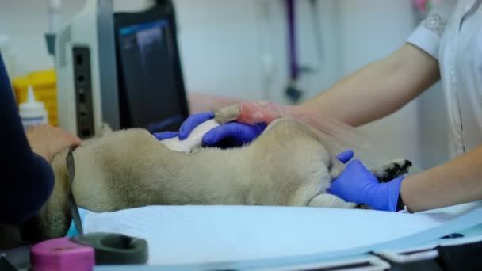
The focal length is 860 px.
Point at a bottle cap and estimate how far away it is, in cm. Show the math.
Location: (32, 105)
Edges: (28, 85), (36, 115)
Apparent size = sqrt((36 - 28)^2 + (115 - 85)^2) = 31 px
Physical size: about 6.2 cm
Depth = focal length * physical size / apparent size = 860 * 6.2 / 31 = 172.0 cm
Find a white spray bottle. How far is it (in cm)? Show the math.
Location: (32, 112)
Edges: (29, 85), (34, 125)
Apparent size = sqrt((34 - 29)^2 + (125 - 85)^2) = 40 px
Physical size: about 8.2 cm
Depth = focal length * physical size / apparent size = 860 * 8.2 / 40 = 176.3 cm
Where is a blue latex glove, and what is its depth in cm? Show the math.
Location: (218, 132)
Edges: (154, 134), (261, 132)
Apparent size = sqrt((261 - 154)^2 + (134 - 132)^2) = 107 px
Physical size: about 18.0 cm
Depth = focal length * physical size / apparent size = 860 * 18.0 / 107 = 144.7 cm
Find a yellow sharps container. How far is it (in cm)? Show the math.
Location: (40, 91)
Edges: (25, 76), (57, 123)
Apparent size = sqrt((57 - 25)^2 + (123 - 76)^2) = 57 px
Physical size: about 12.5 cm
Depth = focal length * physical size / apparent size = 860 * 12.5 / 57 = 188.6 cm
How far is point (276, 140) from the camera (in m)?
1.394
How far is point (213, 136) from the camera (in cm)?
142.8
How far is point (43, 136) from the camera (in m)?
1.411
